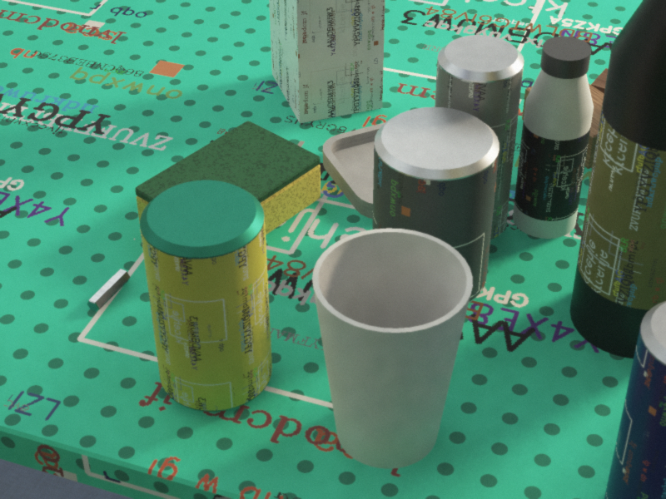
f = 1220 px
From this vantage point, how far off is the cup at <387, 363>? (Unit: centimeters) Answer: 60.4
What's the range from the camera to the can at <208, 293>? (Unit: centimeters) Answer: 64.0
For this image, determine the depth of the point at <176, 187>. (Unit: centimeters) Answer: 66.4
Please tell me the depth of the bottle at <554, 140> as seen from the camera. (Unit: centimeters) Answer: 77.3
which of the point at <141, 367> and the point at <106, 15> does the camera see from farther away Answer: point at <106, 15>
